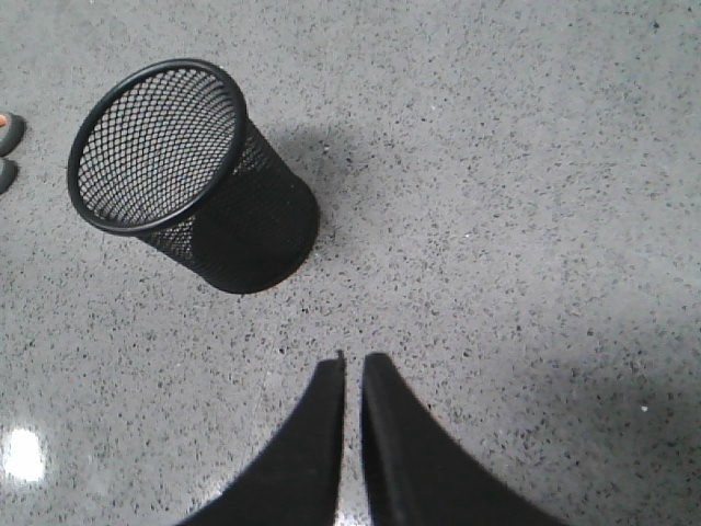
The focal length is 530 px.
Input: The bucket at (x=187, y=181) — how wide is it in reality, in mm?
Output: Just about 80 mm.
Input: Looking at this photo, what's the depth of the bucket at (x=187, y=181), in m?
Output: About 0.313 m.
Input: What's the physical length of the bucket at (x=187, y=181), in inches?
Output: Approximately 5.0 in.
